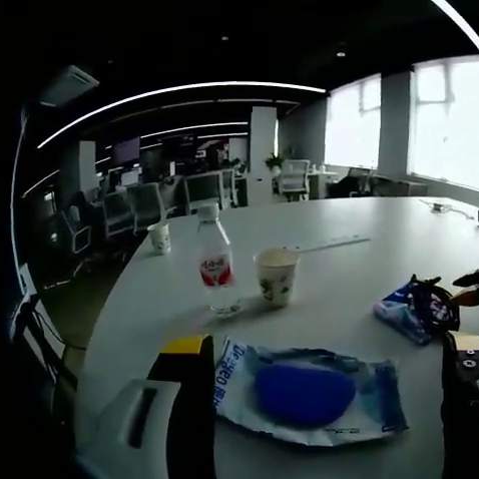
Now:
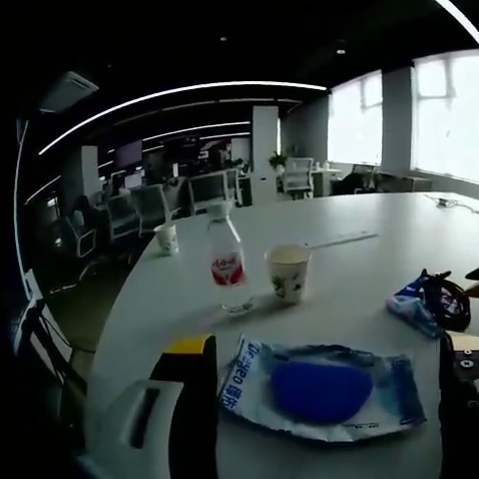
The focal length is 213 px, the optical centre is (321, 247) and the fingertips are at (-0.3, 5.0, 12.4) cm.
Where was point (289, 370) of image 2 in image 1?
[273, 373]
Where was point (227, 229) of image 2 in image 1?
[217, 231]
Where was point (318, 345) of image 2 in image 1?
[302, 348]
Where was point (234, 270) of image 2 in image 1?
[222, 271]
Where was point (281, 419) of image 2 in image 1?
[262, 421]
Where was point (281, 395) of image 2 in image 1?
[264, 398]
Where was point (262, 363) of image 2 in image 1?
[246, 365]
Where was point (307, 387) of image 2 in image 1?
[290, 390]
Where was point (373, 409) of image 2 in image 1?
[355, 414]
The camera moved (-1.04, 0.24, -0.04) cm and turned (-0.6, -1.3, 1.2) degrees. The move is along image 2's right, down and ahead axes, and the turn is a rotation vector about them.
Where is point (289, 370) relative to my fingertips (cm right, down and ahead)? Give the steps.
In image 1: (273, 373)
Lens distortion: too large to triangulate
Estimated depth ≈ 21.2 cm
Right of the camera ≈ -3.7 cm
Down from the camera ≈ 14.0 cm
From the fingertips = (right, down, depth) − fingertips = (-3.7, 14.0, 21.2) − (-0.3, 5.0, 12.4) = (-3.4, 9.0, 8.8) cm
Between the fingers? no
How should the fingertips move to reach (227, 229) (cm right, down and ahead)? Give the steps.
In image 1: (217, 231)
Lens distortion: small
With the camera's turn undone = (217, 231) rotated by (0.6, 1.3, -1.2) degrees = (223, 231)
Parallax in x = 223 − 227 = -4 px, too small to triangulate
Estimated depth ≈ 26.4 cm
Right of the camera ≈ -12.4 cm
Down from the camera ≈ -2.3 cm
From the fingertips = (right, down, depth) − fingertips = (-12.4, -2.3, 26.4) − (-0.3, 5.0, 12.4) = (-12.1, -7.3, 14.0) cm
Between the fingers? no
